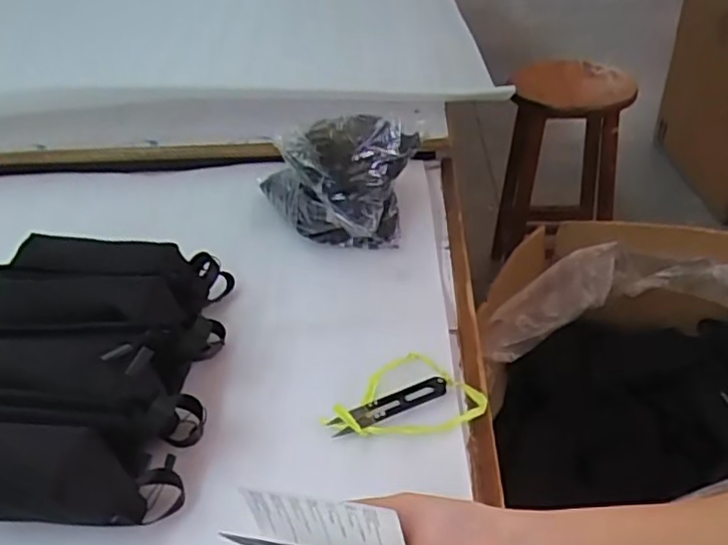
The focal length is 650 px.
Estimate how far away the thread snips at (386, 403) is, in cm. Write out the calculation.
Opposite edges: (329, 426), (445, 379)
Physical size ≈ 10.3 cm
Size in pixels = √((445 − 329)² + (426 − 379)²) = 125 px
Distance from the camera = focal length × physical size / size in pixels = 650 × 10.3 / 125 = 53.6 cm
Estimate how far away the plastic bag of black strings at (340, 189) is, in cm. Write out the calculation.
Opposite edges: (259, 186), (420, 136)
Physical size ≈ 18.6 cm
Size in pixels = √((420 − 259)² + (186 − 136)²) = 169 px
Distance from the camera = focal length × physical size / size in pixels = 650 × 18.6 / 169 = 71.5 cm
